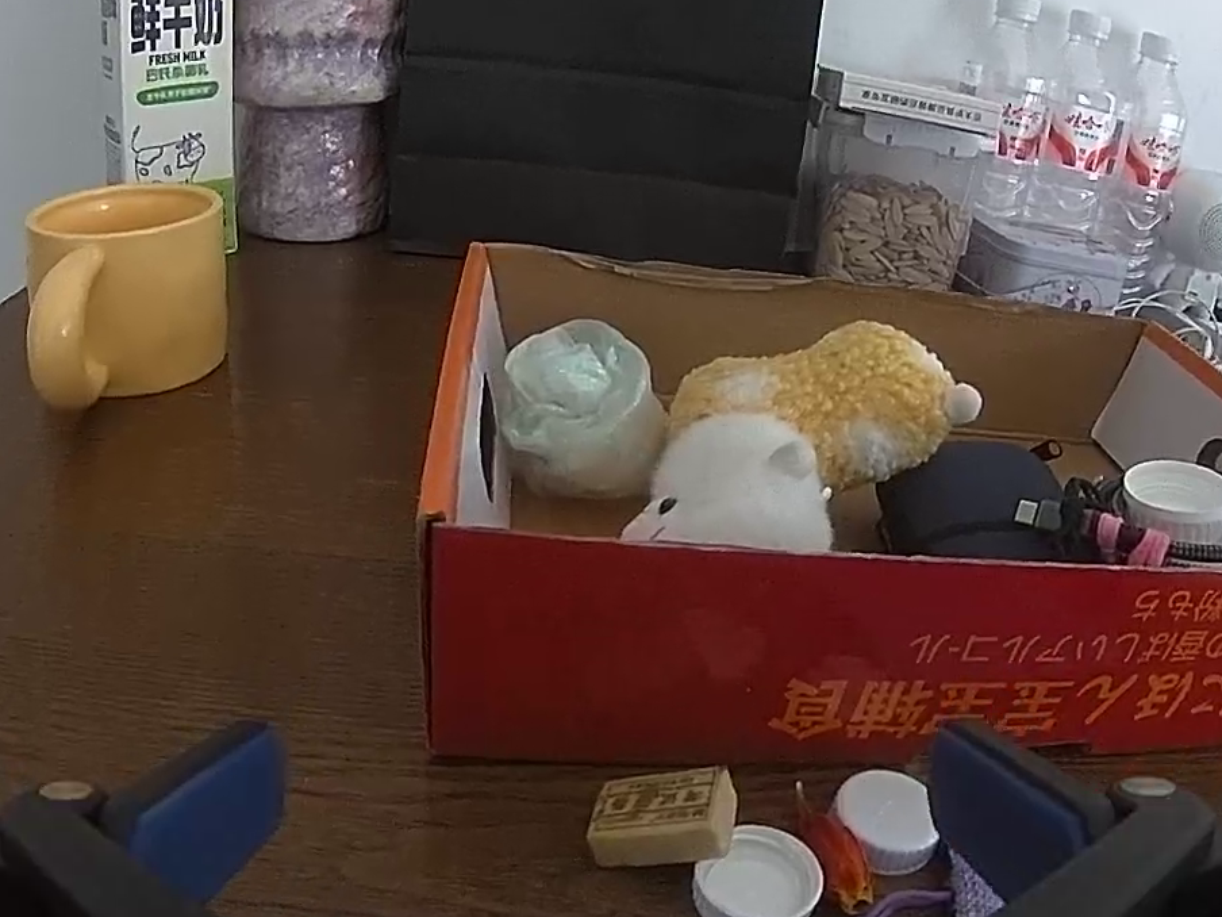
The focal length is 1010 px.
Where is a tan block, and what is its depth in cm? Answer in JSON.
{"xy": [663, 816], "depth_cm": 22.0}
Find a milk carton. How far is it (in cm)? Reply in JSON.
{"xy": [169, 52], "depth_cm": 51.5}
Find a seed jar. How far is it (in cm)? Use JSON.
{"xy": [892, 227], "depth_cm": 61.8}
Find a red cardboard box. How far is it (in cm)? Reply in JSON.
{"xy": [886, 647], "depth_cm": 23.8}
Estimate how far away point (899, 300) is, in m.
0.434
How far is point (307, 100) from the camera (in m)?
0.579
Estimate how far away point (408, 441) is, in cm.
40.6
